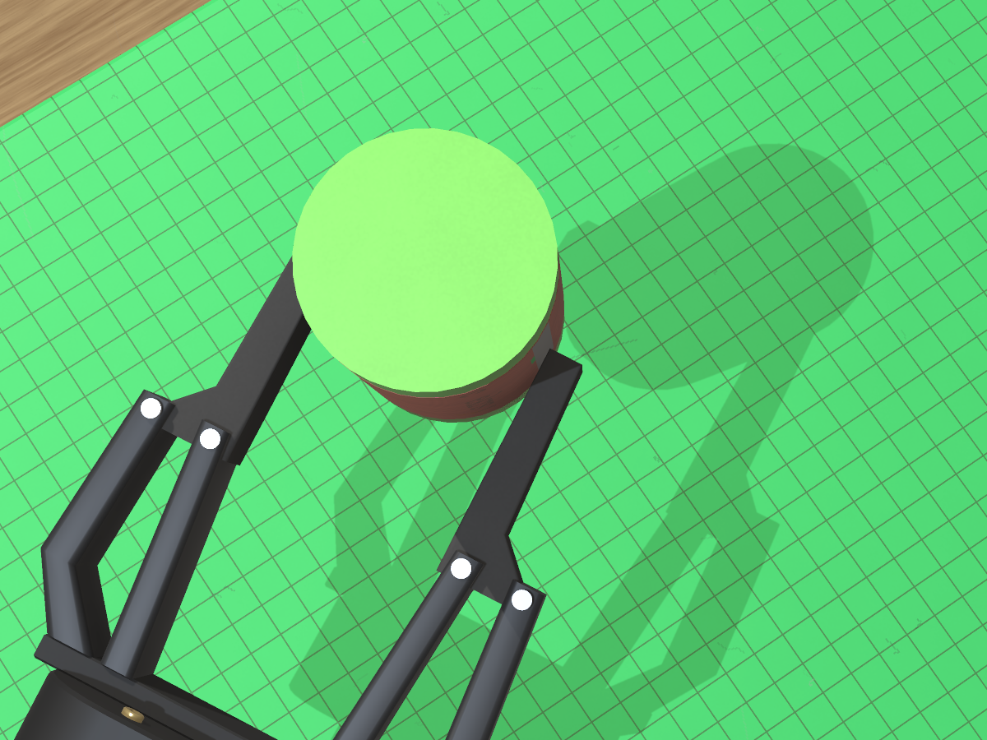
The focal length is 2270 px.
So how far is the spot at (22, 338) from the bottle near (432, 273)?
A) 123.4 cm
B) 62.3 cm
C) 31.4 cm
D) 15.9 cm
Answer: C)
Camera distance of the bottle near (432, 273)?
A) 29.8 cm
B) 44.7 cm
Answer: B)
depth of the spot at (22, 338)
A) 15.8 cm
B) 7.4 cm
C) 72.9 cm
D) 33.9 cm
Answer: C)
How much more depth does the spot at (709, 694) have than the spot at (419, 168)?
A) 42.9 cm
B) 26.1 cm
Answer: B)
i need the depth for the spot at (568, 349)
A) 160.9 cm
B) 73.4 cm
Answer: B)
